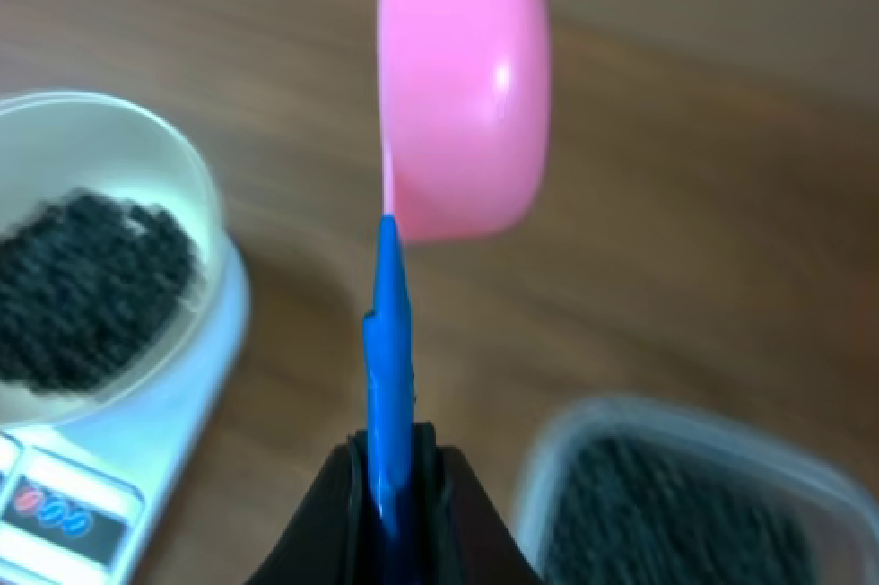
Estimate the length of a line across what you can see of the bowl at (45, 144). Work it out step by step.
Physical span ≈ 16.4 cm
Opposite edges: (31, 94), (31, 424)
Apparent span = 424 - 94 = 330 px
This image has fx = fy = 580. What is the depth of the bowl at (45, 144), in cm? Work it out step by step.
Distance = focal length × physical span / apparent span = 580 × 16.4 / 330 = 28.8 cm
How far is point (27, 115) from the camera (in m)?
0.296
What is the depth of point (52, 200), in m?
0.333
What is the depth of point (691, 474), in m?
0.286
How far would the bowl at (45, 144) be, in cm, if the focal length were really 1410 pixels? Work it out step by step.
Distance = focal length × physical span / apparent span = 1410 × 16.4 / 330 = 70.1 cm
